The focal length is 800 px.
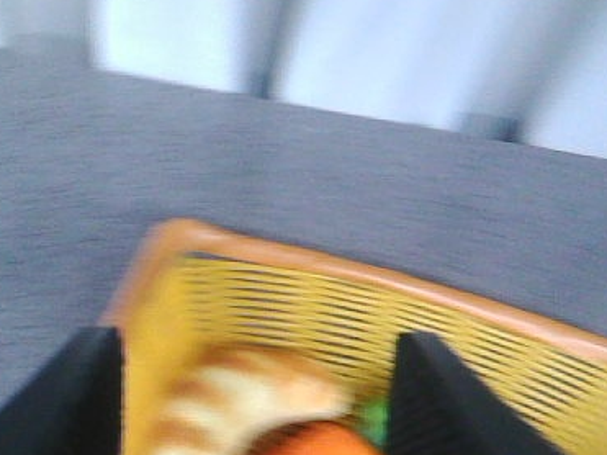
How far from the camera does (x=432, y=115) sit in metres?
0.567

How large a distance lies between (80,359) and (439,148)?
1.617 feet

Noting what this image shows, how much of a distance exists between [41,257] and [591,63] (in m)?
0.353

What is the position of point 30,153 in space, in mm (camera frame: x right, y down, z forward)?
(-176, -48, 510)

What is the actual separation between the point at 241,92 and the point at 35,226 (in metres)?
0.177

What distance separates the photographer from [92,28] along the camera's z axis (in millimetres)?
553

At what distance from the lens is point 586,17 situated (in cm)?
48.9

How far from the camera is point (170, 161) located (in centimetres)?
52.4

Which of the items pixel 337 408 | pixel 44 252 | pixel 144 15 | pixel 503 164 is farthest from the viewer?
pixel 503 164

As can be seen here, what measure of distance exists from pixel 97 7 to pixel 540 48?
29.1 centimetres

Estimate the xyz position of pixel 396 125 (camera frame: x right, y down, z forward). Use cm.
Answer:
(6.6, -7.3, 57.3)

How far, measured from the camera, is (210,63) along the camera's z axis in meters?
0.543

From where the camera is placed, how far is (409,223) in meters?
0.530

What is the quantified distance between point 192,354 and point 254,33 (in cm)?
23.1

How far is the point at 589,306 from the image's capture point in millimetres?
519

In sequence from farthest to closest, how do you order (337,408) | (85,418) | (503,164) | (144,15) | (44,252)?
(503,164)
(144,15)
(44,252)
(337,408)
(85,418)

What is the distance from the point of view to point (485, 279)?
516 millimetres

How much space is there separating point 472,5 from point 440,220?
139mm

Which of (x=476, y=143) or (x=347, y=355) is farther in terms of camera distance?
(x=476, y=143)

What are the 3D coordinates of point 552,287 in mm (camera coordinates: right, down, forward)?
(156, 37, 522)

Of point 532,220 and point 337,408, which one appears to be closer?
point 337,408

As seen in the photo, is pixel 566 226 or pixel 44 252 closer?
pixel 44 252

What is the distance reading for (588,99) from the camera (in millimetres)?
532
